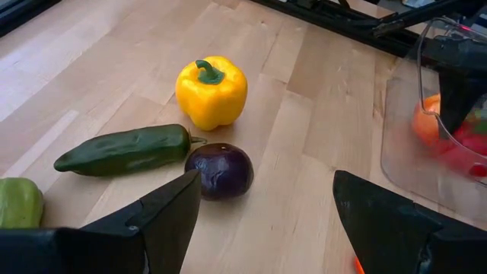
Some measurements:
camera-to-yellow pepper seen at (211, 90) distance:
250 mm.
the green chili seen at (125, 149) grasp width:
43 mm.
lens-to-purple onion seen at (221, 170) distance:
226 mm.
